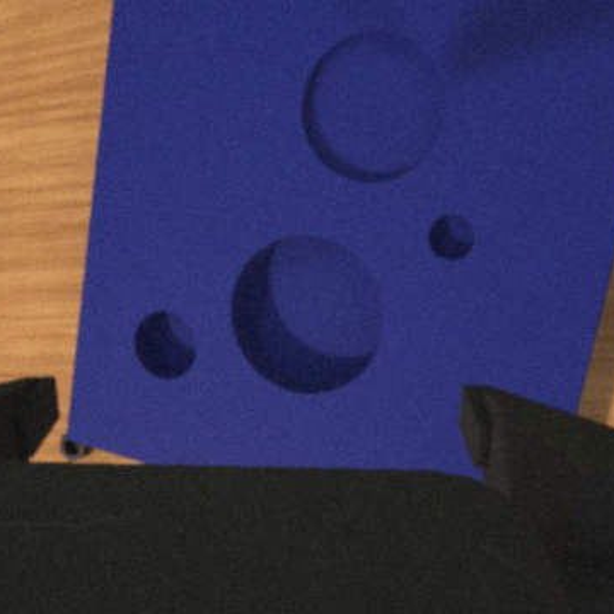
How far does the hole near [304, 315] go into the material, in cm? 1.2
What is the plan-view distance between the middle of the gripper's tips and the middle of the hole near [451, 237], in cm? 3.7
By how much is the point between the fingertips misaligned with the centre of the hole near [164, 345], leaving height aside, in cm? 6.1
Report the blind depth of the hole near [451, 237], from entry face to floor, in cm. 0.6
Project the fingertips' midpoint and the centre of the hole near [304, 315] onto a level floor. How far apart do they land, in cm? 1.6
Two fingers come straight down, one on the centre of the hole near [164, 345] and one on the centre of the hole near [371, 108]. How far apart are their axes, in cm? 9.4
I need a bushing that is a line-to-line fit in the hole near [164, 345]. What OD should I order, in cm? 2.1
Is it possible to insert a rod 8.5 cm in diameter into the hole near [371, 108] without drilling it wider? no
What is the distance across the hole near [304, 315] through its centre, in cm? 4.6
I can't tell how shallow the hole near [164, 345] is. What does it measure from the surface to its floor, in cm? 1.0
